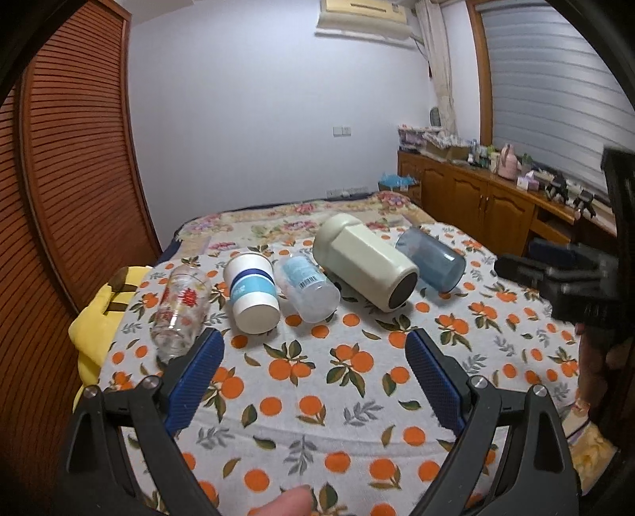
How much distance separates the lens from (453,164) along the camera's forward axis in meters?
1.511

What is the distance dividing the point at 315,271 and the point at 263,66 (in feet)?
7.017

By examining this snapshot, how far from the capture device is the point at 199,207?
6.726 ft

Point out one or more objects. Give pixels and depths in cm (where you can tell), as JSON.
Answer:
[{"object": "blue band", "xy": [253, 287]}, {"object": "clear plastic cup", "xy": [309, 289]}, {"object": "big cream cup", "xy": [364, 266], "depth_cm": 28.4}, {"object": "orange-print cloth", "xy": [317, 381], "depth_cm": 22.2}, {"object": "blue translucent cup", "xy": [432, 259], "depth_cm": 31.1}, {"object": "wooden sideboard", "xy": [496, 206], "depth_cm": 119.7}]

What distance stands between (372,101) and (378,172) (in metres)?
0.739

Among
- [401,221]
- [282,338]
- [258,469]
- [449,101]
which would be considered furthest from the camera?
[449,101]

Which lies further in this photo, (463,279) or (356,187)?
(356,187)

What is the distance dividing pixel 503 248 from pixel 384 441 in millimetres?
1559

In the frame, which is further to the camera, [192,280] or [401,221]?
[401,221]

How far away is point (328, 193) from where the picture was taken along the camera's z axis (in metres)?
2.296

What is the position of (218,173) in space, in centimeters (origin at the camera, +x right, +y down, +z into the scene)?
(-86.4, -80.8, 194.4)

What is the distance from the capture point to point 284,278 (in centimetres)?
30.0

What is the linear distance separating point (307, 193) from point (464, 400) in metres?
2.305

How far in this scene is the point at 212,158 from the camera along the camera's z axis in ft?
6.095

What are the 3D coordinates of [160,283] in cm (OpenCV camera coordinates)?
(-27.5, 3.5, 36.9)

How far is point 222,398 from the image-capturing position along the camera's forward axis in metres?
0.201

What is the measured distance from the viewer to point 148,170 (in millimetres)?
1724

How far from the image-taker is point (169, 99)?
4.777 feet
